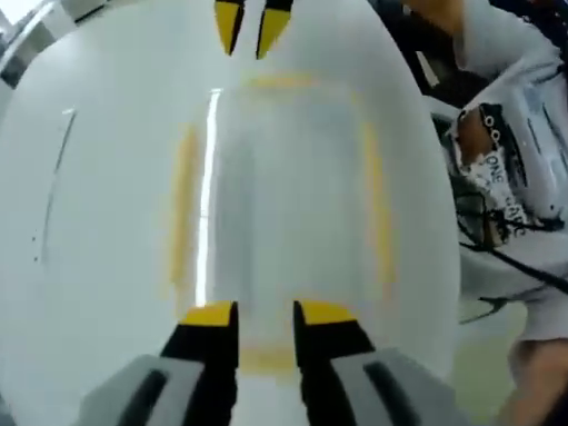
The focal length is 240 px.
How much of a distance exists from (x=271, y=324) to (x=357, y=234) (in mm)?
121

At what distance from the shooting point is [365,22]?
0.303 meters

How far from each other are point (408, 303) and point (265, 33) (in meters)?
0.286

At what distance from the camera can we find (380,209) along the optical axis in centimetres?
23.2

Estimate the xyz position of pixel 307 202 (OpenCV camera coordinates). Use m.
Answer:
(0.023, -0.010, 0.232)

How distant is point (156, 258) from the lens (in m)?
0.217

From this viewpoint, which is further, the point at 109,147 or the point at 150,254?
the point at 109,147

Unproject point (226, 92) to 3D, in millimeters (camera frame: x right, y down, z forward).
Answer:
(-71, -150, 259)

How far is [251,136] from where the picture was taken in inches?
9.69

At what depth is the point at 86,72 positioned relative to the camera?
0.281 m

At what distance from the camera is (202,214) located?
0.745 feet

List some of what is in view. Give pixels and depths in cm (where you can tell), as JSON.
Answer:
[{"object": "white round table", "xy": [69, 259], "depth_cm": 21.0}, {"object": "white printed shirt", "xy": [525, 182]}, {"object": "clear plastic storage box", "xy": [275, 194]}]

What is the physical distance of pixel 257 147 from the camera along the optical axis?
24.3 centimetres

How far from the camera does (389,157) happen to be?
244 millimetres

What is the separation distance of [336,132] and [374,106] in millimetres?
72

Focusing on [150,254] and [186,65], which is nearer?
[150,254]

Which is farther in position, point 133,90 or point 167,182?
point 133,90

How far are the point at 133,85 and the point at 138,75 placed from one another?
23mm
